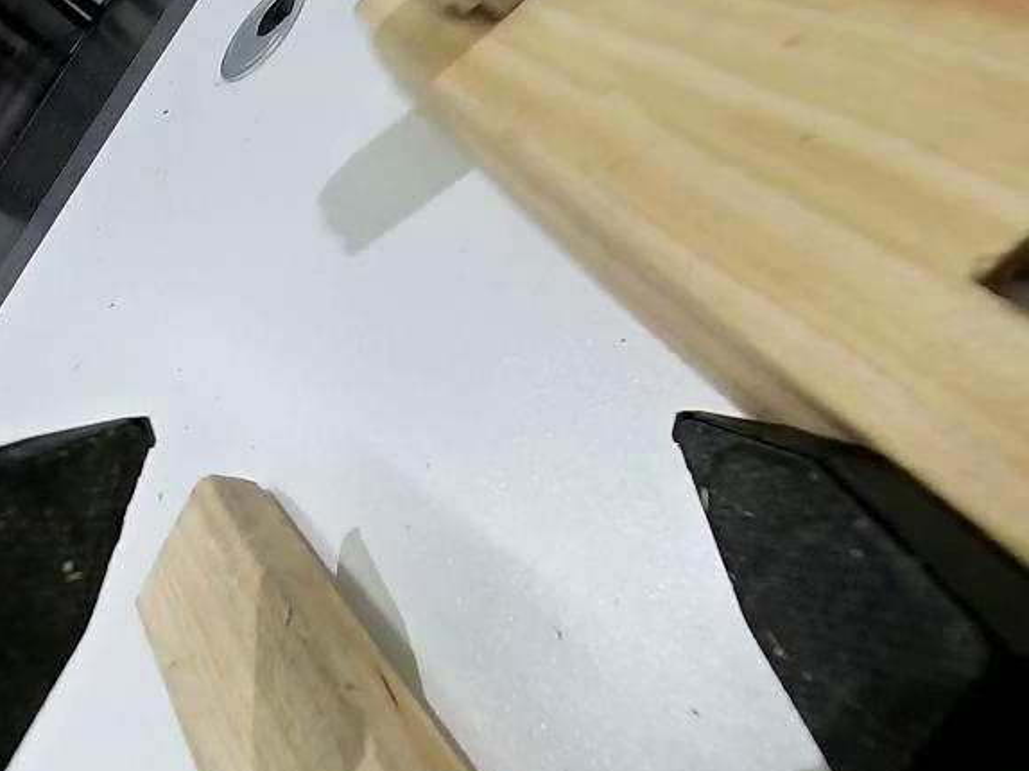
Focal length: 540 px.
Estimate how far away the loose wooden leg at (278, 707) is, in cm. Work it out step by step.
Physical size ≈ 4.8 cm
Opposite edges: (196, 763), (375, 642)
Size in pixels = √((375 - 196)² + (763 - 642)²) = 216 px
Distance = focal length × physical size / size in pixels = 540 × 4.8 / 216 = 12.0 cm
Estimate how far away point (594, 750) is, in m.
0.094
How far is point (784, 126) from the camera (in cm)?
8.8
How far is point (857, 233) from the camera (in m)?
0.078
